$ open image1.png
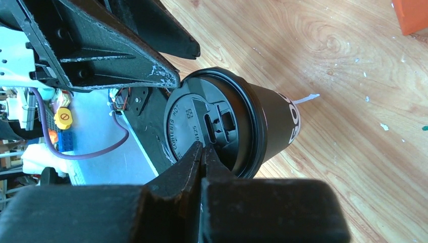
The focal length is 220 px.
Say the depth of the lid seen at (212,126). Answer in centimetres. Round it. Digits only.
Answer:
15
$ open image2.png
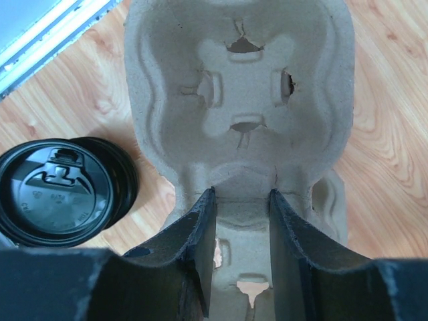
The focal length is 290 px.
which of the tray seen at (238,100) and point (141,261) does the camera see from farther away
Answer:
tray seen at (238,100)
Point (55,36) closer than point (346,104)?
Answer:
Nope
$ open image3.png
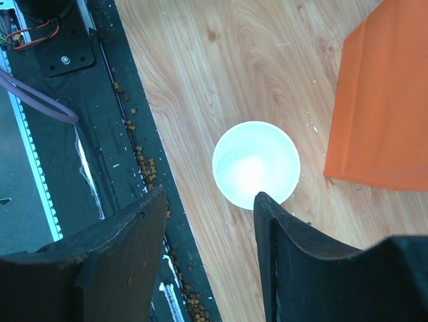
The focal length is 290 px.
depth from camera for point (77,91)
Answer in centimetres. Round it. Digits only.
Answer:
38
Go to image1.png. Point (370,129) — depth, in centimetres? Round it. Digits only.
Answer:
18
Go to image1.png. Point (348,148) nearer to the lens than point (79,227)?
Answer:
Nope
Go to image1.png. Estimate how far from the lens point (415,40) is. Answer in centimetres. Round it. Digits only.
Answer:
16
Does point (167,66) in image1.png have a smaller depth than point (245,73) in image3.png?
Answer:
Yep
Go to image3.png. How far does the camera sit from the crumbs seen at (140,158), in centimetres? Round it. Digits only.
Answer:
40
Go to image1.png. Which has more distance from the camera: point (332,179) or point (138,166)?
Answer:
point (138,166)
